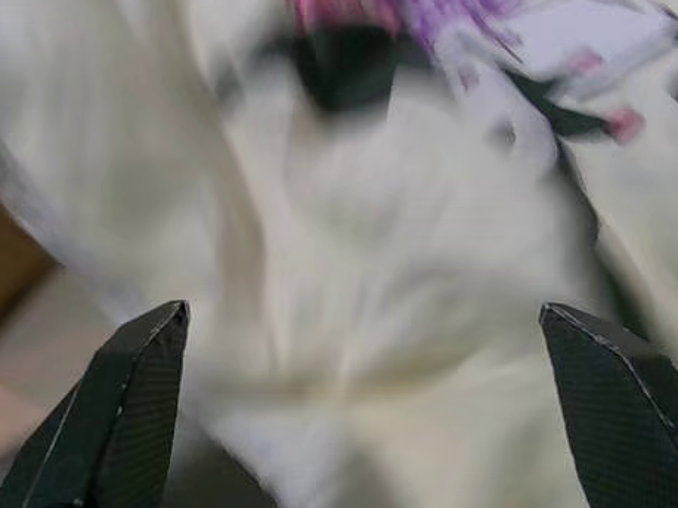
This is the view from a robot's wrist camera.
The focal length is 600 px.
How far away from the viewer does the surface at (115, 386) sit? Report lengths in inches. Its depth is about 3 in.
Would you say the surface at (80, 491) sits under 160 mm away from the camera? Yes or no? Yes.
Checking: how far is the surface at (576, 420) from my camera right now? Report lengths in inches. Depth: 4 in.
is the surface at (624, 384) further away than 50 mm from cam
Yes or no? Yes.
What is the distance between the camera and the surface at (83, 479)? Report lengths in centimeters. About 7 cm.
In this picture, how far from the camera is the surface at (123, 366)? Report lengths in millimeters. It's about 83 mm away.
